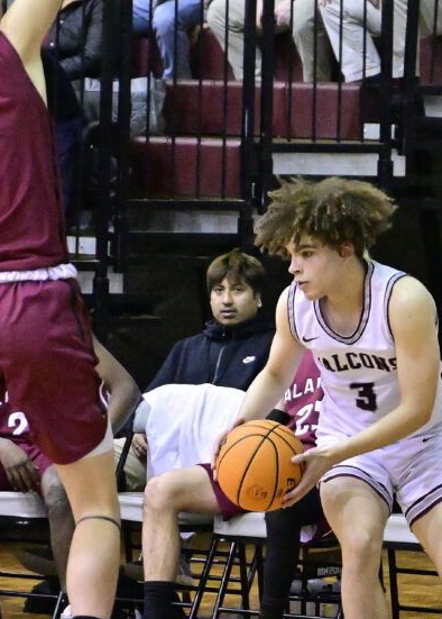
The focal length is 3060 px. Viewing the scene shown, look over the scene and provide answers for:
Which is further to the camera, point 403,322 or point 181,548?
point 181,548

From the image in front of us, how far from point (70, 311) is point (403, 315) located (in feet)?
4.46

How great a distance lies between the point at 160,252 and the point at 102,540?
6.85 meters

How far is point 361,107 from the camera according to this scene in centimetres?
1412

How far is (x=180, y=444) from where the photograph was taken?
1160 centimetres

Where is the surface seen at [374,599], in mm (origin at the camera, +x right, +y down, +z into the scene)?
(416, 786, 8322)

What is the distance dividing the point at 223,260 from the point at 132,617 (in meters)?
1.47

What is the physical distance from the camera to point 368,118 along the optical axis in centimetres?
1421

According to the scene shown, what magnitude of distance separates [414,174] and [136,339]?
2353mm

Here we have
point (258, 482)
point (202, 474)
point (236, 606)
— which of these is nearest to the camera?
point (258, 482)

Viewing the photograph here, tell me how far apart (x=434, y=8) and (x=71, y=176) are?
1.91 metres

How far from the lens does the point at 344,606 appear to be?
834 cm

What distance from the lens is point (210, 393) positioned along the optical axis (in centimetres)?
1173

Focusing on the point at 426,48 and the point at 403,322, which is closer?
the point at 403,322

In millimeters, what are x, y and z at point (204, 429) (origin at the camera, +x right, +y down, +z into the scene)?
(-61, 452, 11528)

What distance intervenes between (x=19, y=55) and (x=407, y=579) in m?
8.23

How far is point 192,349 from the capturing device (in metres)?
12.4

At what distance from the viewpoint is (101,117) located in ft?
43.6

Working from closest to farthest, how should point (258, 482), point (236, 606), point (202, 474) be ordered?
point (258, 482)
point (202, 474)
point (236, 606)

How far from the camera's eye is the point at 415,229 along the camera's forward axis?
18.0 metres

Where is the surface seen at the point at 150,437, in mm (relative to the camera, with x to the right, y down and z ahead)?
(-269, 490, 11717)

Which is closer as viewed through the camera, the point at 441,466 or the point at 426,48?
the point at 441,466

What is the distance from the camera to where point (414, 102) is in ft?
45.3
